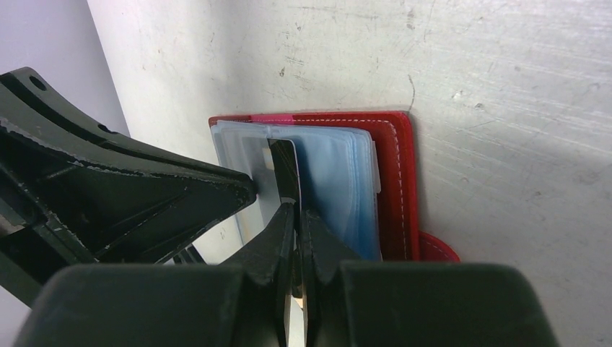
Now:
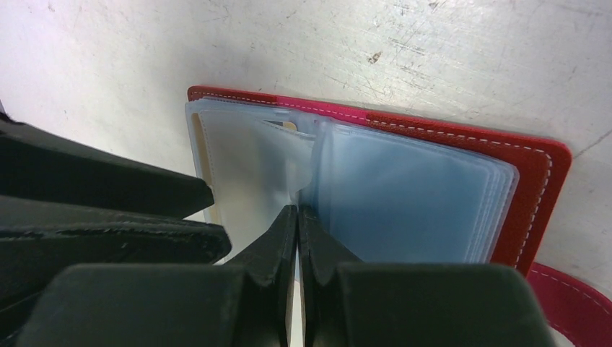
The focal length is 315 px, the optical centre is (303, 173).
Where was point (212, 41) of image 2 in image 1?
[211, 76]
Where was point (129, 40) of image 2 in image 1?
[177, 83]
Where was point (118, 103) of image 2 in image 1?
[178, 130]
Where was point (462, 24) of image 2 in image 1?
[315, 38]
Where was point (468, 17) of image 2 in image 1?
[316, 33]
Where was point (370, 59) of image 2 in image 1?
[280, 74]
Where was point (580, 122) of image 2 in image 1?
[393, 100]
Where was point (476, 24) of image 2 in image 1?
[322, 37]
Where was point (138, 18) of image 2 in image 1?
[178, 67]
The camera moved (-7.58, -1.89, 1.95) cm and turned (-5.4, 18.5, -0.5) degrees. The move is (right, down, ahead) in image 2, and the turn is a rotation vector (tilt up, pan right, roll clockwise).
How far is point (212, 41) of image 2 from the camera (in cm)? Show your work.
Same point in image 1: (211, 76)
Lens distortion: small
With the camera's turn undone = (211, 76) rotated by (5.4, -18.5, 0.5) degrees = (79, 21)
Disparity in x = 79 - 212 = -133 px
Pixels from centre = 79 - 303 = -224 px
Depth = (focal length * move right - pixels from centre * move ahead) / disparity = (315 * (-7.58) - (-224) * 1.95) / (-133) = (-2387.7 - (-436.8)) / (-133) = -1950.9 / (-133) = 14.7 cm
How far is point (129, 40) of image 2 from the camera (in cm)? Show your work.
Same point in image 1: (177, 83)
Lens distortion: small
With the camera's turn undone = (177, 83) rotated by (5.4, -18.5, 0.5) degrees = (29, 23)
Disparity in x = 29 - 129 = -100 px
Pixels from centre = 29 - 303 = -274 px
Depth = (focal length * move right - pixels from centre * move ahead) / disparity = (315 * (-7.58) - (-274) * 1.95) / (-100) = (-2387.7 - (-534.3)) / (-100) = -1853.4 / (-100) = 18.5 cm
